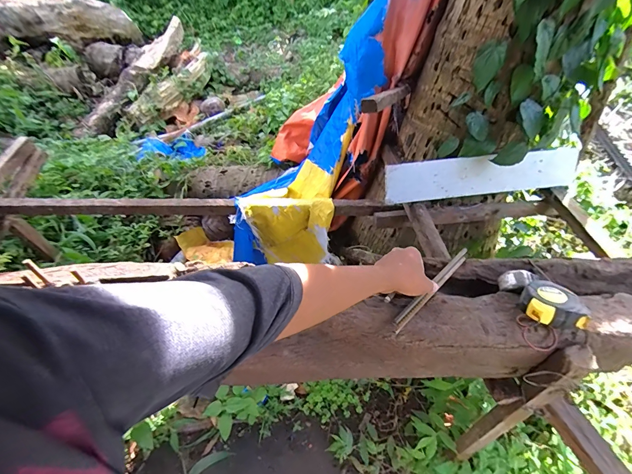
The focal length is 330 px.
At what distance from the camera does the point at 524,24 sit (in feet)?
2.540

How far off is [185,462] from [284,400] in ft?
1.225

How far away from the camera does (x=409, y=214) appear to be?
101.1 centimetres

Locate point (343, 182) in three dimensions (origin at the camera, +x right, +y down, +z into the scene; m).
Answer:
(0.111, -0.218, 1.340)

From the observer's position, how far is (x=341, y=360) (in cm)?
59.7

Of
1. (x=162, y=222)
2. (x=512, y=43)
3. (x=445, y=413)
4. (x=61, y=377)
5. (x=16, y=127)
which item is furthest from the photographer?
(x=16, y=127)

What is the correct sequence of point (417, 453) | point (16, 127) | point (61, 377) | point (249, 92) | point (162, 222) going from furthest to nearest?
point (249, 92) → point (16, 127) → point (162, 222) → point (417, 453) → point (61, 377)

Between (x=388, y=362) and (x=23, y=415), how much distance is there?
0.540m

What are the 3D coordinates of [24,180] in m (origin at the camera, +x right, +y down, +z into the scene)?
(-1.020, -0.197, 1.166)

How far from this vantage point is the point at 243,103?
2505 millimetres

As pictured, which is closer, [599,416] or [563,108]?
[563,108]

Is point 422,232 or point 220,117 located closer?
point 422,232

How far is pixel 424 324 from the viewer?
0.561 metres

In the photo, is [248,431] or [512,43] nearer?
[512,43]

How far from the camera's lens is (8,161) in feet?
3.665

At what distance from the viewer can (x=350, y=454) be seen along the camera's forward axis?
1.142m

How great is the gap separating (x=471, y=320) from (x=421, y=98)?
751 millimetres

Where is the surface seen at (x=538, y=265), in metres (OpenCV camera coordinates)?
(0.437, 0.056, 0.655)

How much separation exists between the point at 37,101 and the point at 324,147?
6.929 feet

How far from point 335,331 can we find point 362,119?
2.787 ft

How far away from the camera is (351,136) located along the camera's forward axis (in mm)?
1244

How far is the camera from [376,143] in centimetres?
120.6

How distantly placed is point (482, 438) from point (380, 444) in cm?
42.4
